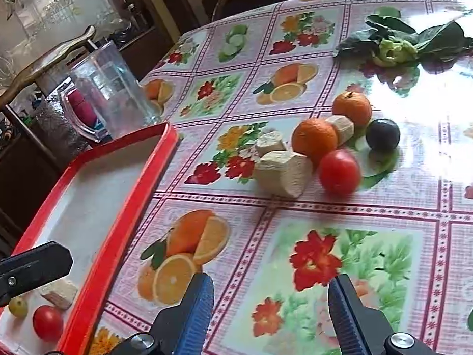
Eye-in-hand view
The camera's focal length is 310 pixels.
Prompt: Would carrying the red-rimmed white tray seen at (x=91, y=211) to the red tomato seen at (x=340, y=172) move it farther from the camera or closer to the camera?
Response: closer

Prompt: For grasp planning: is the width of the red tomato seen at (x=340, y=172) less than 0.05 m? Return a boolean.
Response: true

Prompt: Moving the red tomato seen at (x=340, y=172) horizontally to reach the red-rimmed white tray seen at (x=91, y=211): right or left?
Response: left

